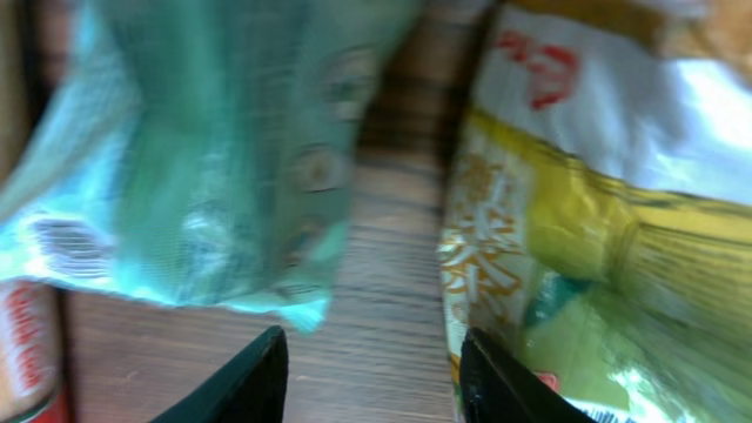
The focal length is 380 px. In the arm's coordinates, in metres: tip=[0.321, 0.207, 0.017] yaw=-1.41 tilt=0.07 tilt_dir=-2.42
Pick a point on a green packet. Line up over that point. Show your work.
Green packet: pixel (176, 193)
Spot straight below the gripper: (369, 284)
Offset right in the picture ≈ -0.035 m
Offset up in the picture ≈ 0.046 m
Picture right, in the arm's axes = (cos(yaw), sin(yaw)) = (cos(-1.41), sin(-1.41)) = (0.160, -0.987)
Picture up, in the arm's axes = (-sin(yaw), cos(yaw)) = (0.987, 0.160)
Move = offset right · picture right + offset up · picture up = -0.035 · (0.160, -0.987) + 0.046 · (0.987, 0.160) = (0.040, 0.042) m
Goal = tip + move = (0.321, 0.207) + (0.040, 0.042) = (0.361, 0.249) m
Distance to move = √(0.040² + 0.042²) = 0.058 m
Lined up before the move (within 0.02 m)? 0.058 ≥ 0.02, so no
